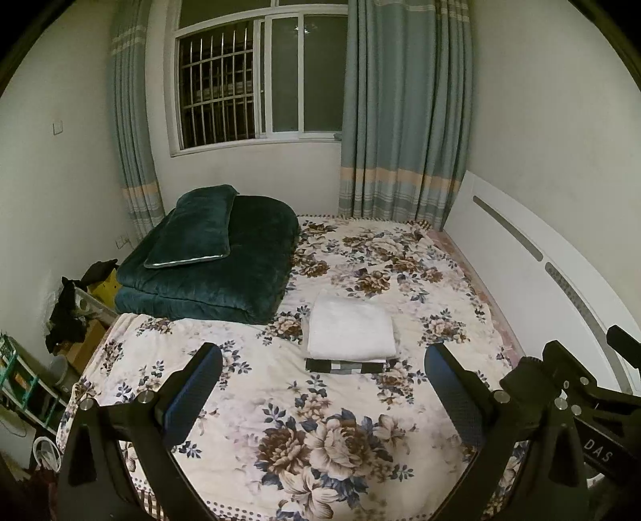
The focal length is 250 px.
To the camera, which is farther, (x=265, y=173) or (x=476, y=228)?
(x=265, y=173)

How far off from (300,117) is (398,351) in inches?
62.75

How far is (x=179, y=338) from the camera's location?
31.89 inches

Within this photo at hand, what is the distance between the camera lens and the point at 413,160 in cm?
149.6

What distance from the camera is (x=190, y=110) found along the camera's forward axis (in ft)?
4.873

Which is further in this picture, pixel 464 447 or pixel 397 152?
pixel 397 152

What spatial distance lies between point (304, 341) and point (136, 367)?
66.6 centimetres

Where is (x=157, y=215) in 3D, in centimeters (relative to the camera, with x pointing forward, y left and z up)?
(171.0, 143.4, 47.9)

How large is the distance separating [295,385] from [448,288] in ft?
2.677

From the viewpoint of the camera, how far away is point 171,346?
0.772 metres

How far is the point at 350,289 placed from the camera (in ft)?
3.486

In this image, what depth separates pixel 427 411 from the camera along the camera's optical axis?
2.057 ft

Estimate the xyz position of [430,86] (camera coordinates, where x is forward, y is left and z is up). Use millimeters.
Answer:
(1139, -672, 1187)

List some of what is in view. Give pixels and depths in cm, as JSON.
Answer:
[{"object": "folded white cloth", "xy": [351, 331], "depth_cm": 71.1}, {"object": "flowered bed", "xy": [361, 461], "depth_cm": 51.0}, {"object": "green quilt", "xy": [208, 273], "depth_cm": 90.0}, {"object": "dark checked garment", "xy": [345, 367], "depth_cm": 74.4}]

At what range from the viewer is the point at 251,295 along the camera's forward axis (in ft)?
2.853

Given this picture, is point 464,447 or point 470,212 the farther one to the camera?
point 470,212

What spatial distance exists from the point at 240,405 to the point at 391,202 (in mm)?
1575

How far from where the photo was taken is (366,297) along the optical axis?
3.362 feet
